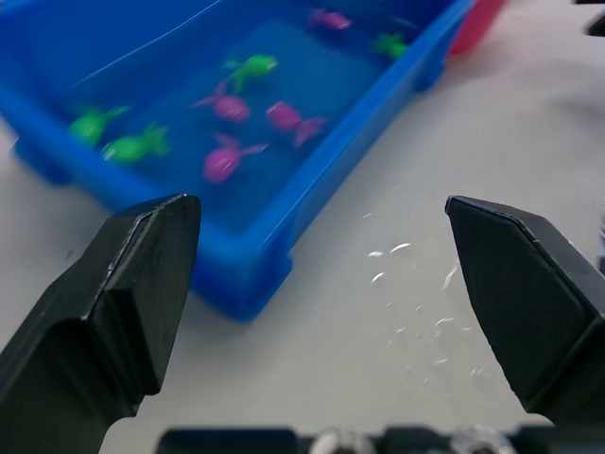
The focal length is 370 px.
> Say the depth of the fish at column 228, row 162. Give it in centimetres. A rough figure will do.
Somewhere near 22 centimetres.
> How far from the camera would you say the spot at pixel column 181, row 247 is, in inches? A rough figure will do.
The depth is 3 inches.
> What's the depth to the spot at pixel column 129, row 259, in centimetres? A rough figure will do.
6 centimetres.
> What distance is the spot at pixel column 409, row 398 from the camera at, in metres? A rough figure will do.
Maybe 0.18 metres.
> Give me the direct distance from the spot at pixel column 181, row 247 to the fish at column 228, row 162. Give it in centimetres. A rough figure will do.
They're about 14 centimetres apart.
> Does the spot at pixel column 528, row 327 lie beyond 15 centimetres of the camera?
No.
